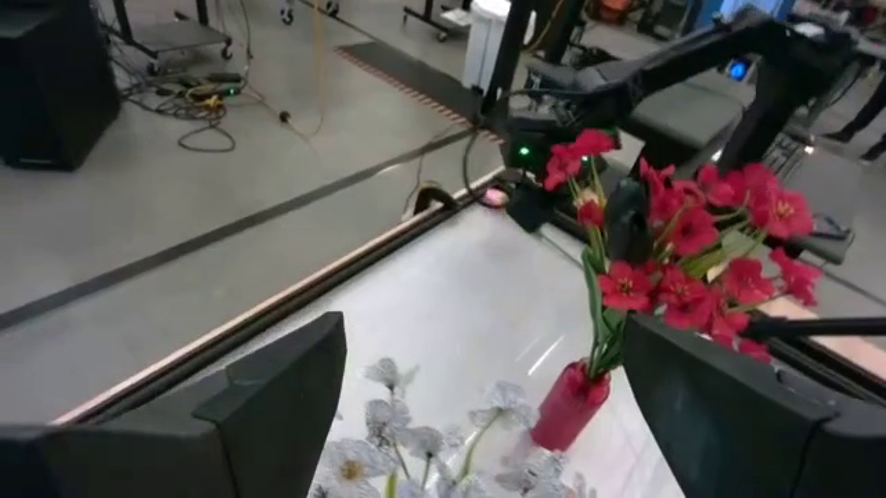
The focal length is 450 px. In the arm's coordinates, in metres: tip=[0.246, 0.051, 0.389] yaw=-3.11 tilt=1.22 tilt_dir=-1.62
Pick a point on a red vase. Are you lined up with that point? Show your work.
Red vase: at (576, 396)
Where the gripper would land if lowered vertically: below the image
Offset right in the image ≈ 0.187 m
Offset up in the image ≈ 0.180 m
Image right, in the arm's axes = (cos(yaw), sin(yaw)) = (cos(-3.11), sin(-3.11)) = (-1.000, -0.032)
Image up, in the arm's axes = (-sin(yaw), cos(yaw)) = (0.032, -1.000)
Move = offset right * image right + offset up * image up = 0.187 * (-1.000, -0.032) + 0.180 * (0.032, -1.000) = (-0.181, -0.186) m
Goal = tip + move = (0.246, 0.051) + (-0.181, -0.186) = (0.065, -0.135) m
Distance to move = sqrt((-0.181)^2 + (-0.186)^2) = 0.260 m
Lined up (within 0.02 m)? 0.260 >= 0.02, so no
